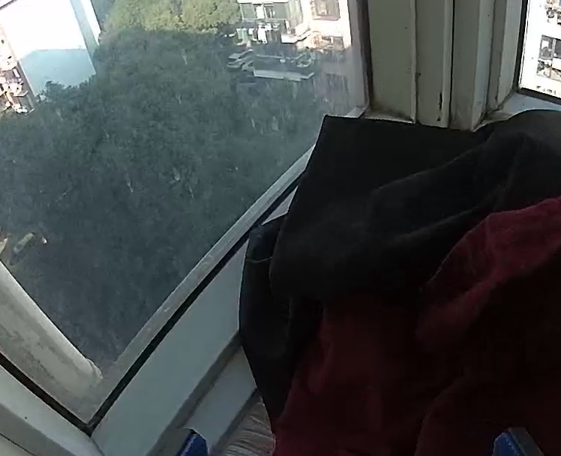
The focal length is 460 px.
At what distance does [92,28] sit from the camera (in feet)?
0.582

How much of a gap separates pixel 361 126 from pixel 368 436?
0.534 feet

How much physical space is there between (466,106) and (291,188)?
184 mm

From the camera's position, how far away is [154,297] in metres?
0.261

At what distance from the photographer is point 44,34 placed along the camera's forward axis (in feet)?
0.524

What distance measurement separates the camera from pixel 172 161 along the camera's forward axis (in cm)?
24.4

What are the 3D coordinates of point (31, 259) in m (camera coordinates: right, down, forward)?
(-0.112, 0.009, 0.185)

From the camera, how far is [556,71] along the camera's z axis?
375mm

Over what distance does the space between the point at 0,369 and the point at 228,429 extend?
135 mm

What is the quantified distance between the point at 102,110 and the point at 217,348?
0.491ft

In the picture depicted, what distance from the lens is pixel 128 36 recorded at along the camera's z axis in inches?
7.66

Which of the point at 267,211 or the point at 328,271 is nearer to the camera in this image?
the point at 328,271

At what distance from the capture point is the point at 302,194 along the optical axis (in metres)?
0.244

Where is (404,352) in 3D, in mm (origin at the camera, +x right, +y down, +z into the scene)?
(55, 55, 195)

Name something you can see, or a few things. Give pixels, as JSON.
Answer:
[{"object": "red garment", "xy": [433, 401]}]

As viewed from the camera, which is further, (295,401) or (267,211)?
(267,211)

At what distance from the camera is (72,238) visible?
0.202 metres
